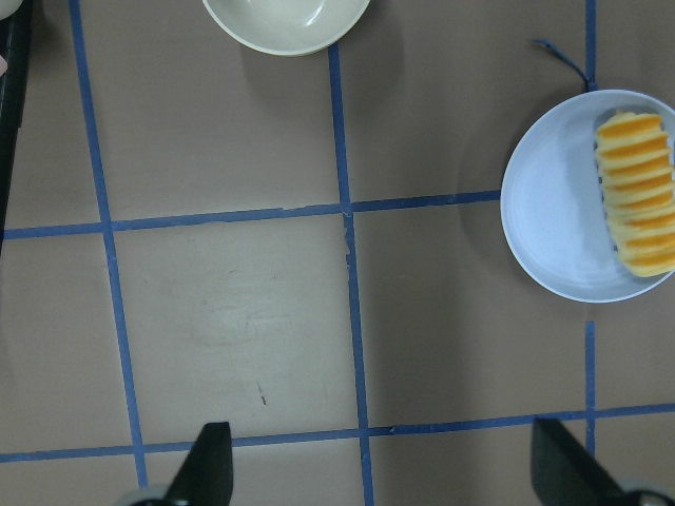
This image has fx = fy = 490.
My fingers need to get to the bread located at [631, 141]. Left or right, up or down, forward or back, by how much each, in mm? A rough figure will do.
right 250 millimeters; up 129 millimeters; forward 292 millimeters
